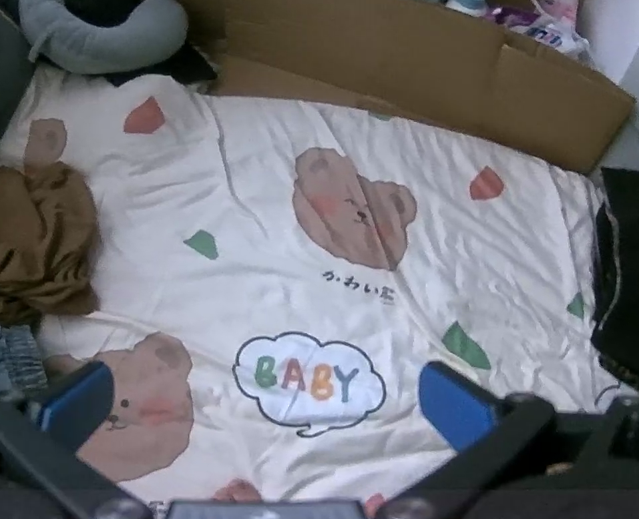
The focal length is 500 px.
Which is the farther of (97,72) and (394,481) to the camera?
(97,72)

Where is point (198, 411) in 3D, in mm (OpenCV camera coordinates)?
(-145, 187, 575)

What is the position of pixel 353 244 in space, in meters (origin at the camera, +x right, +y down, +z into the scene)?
(0.049, -0.021, 0.714)

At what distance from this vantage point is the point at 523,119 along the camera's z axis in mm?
785

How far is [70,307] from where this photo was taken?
1.982 ft

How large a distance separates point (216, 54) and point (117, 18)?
0.237 meters

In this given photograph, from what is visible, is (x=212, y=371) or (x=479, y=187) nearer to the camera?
(x=212, y=371)

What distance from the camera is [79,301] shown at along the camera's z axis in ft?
2.008

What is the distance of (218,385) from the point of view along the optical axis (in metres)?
0.594

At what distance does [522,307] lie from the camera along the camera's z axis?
0.682 metres

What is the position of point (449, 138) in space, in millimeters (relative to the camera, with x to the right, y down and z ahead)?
(232, -212, 840)

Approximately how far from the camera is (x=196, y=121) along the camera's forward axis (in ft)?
2.642

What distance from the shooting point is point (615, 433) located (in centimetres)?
8.1

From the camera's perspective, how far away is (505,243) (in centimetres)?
73.9

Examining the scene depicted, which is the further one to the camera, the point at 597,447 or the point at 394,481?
the point at 394,481

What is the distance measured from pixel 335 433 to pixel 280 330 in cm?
15.3

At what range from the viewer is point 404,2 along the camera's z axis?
28.35 inches

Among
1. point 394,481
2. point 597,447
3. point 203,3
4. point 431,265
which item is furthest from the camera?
point 203,3

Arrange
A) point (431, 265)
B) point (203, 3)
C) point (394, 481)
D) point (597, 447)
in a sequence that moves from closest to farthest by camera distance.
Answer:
1. point (597, 447)
2. point (394, 481)
3. point (431, 265)
4. point (203, 3)

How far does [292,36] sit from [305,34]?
0.099 ft

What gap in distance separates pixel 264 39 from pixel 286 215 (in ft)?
1.341

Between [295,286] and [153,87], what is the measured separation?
16.98 inches

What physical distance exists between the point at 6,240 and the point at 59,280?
0.329ft
